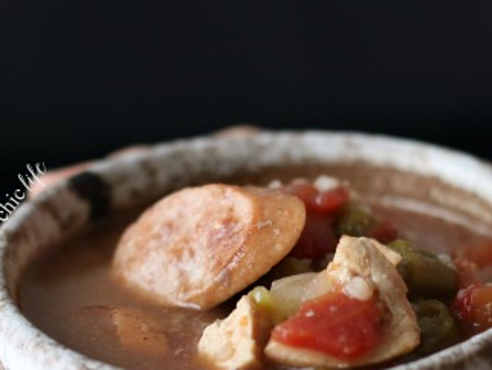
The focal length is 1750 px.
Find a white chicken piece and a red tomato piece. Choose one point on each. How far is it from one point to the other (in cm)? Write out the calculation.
White chicken piece: pixel (362, 283), depth ≈ 36.7 cm
Red tomato piece: pixel (333, 326), depth ≈ 36.2 cm
Offset in the image plane ≈ 1.1 cm
Depth offset = 36.7 − 36.2 = 0.5 cm
Distance = √(offset in the image plane² + depth offset²) = √(1.1² + 0.5²) = 1.2 cm
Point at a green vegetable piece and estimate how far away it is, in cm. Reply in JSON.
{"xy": [425, 272], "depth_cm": 39.6}
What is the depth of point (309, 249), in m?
0.404
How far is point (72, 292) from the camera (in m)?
0.416
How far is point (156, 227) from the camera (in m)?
0.418
